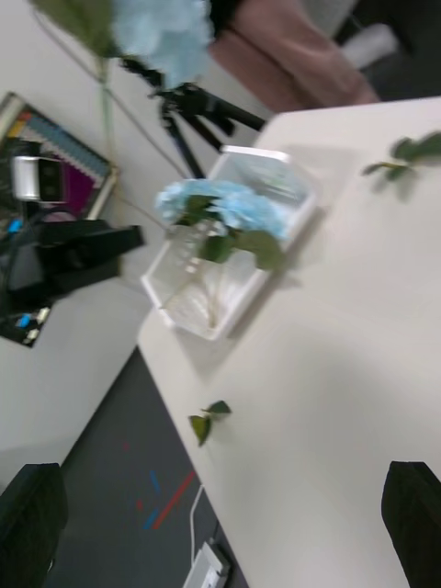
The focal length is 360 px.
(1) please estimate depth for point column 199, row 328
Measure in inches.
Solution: 28.2 in.
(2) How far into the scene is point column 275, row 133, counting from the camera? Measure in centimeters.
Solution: 91.7 cm.
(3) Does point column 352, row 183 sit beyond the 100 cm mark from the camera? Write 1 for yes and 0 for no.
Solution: 0
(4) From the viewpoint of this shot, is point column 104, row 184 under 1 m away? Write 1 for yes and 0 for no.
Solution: 0
